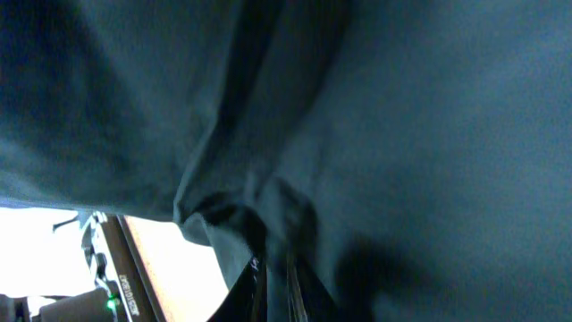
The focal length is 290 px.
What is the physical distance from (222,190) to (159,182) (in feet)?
0.133

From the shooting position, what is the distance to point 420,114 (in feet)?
0.316

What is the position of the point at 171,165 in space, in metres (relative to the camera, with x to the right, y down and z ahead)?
(-0.060, 0.003, 0.155)

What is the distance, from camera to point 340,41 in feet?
0.346

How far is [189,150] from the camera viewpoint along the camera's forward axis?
14.9 cm

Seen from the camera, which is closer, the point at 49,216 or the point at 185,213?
the point at 185,213

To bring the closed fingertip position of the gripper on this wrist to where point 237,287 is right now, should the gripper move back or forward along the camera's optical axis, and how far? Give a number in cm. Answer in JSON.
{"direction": "back", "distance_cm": 2.7}

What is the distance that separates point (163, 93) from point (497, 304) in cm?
14.9

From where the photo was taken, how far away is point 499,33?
81mm

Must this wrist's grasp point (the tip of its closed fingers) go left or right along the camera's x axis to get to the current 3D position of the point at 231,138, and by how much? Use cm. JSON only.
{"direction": "left", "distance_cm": 2.4}

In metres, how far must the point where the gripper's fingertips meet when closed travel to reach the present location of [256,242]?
0.041

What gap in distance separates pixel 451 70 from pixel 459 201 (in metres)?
0.042

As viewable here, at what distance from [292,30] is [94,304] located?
0.305m

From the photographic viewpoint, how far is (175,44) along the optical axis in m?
0.121

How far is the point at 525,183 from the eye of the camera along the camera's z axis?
0.084 metres

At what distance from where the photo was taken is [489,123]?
3.45 inches

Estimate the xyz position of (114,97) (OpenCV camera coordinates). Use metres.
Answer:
(-0.078, -0.029, 0.133)

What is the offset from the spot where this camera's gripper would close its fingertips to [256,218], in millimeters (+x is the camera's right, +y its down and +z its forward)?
(-12, -7, 42)

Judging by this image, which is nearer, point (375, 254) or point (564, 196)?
point (564, 196)

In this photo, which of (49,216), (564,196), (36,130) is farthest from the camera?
(49,216)

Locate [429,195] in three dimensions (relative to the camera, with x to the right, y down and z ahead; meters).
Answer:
(0.050, 0.012, 0.099)

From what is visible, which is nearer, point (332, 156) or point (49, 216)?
point (332, 156)

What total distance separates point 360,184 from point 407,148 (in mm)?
21

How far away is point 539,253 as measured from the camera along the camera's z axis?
8.2cm

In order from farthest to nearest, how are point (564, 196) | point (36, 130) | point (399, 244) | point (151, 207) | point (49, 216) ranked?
point (49, 216), point (151, 207), point (36, 130), point (399, 244), point (564, 196)

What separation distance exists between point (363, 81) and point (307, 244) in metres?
0.068

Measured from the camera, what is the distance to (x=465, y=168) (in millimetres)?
93
